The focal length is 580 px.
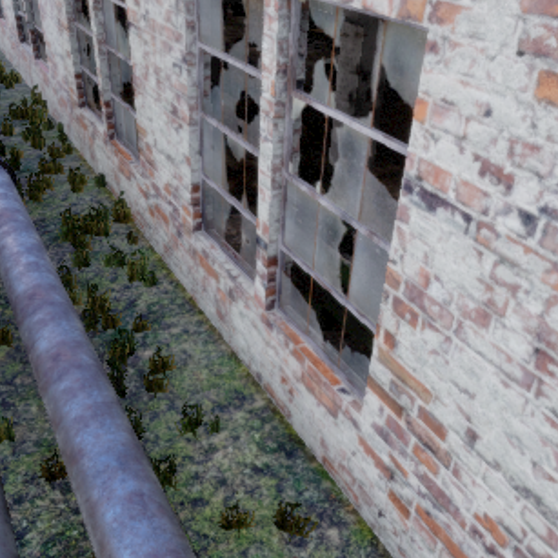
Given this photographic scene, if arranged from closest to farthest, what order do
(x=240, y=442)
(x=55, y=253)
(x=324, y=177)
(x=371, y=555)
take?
(x=371, y=555), (x=240, y=442), (x=55, y=253), (x=324, y=177)

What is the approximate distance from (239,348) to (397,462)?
9.77 ft

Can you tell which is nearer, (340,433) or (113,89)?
(340,433)

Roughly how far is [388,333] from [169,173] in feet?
15.1

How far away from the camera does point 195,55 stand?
6.55 metres

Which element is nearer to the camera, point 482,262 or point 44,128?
point 482,262

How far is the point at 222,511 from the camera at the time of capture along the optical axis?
5.49 meters

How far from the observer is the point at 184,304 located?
8.24m

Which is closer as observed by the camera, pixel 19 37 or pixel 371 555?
pixel 371 555

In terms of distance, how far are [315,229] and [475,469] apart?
658 cm

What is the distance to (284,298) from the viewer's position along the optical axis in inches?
250

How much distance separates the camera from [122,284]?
859 centimetres

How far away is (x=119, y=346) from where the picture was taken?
7.11 meters

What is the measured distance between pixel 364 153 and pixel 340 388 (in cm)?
524

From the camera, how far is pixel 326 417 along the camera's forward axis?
5643mm

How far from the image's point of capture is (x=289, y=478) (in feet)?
19.1

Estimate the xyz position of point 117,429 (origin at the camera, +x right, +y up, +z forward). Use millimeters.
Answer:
(-1276, -1195, 4637)

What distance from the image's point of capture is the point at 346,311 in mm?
6963

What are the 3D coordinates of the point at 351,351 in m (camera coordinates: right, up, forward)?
(0.93, -0.93, 7.38)

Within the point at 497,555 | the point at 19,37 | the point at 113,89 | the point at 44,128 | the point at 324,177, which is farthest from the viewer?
the point at 19,37

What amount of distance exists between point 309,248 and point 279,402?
3577 mm

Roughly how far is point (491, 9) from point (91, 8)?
8.05 m

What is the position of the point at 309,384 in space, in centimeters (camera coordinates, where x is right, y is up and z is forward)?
(31, -105, 578)
